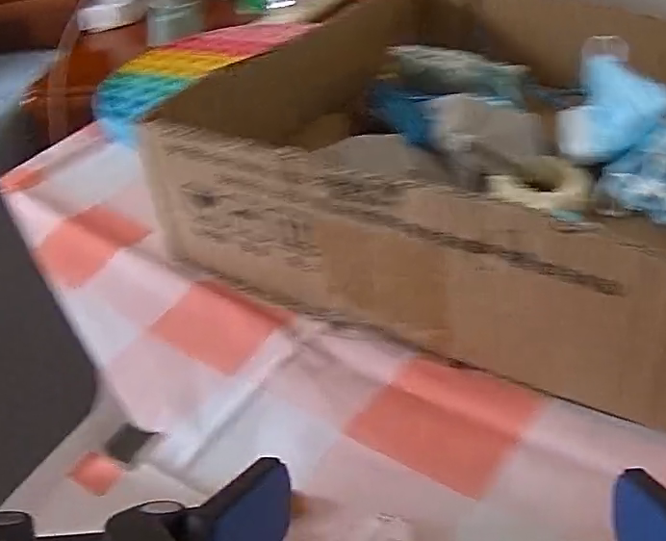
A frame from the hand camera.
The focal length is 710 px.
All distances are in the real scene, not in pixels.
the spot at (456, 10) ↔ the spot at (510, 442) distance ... 0.31 m
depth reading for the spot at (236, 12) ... 0.82 m
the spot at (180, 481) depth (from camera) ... 0.24 m
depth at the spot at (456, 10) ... 0.45 m
